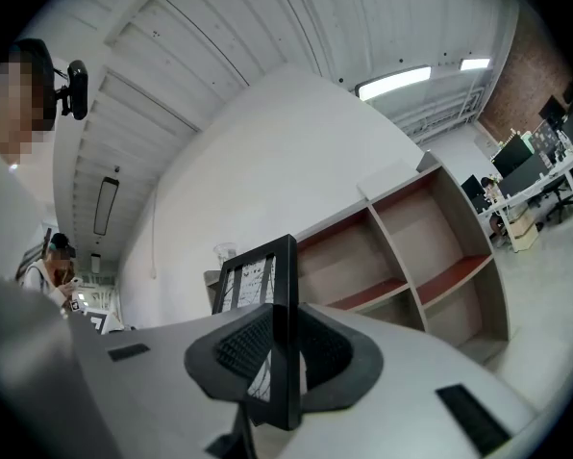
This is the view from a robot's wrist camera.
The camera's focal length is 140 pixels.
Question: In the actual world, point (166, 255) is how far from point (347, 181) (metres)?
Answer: Approximately 1.317 meters

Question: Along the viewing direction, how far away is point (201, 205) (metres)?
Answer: Approximately 0.844 meters

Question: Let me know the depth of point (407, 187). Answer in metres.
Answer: Approximately 0.315 meters

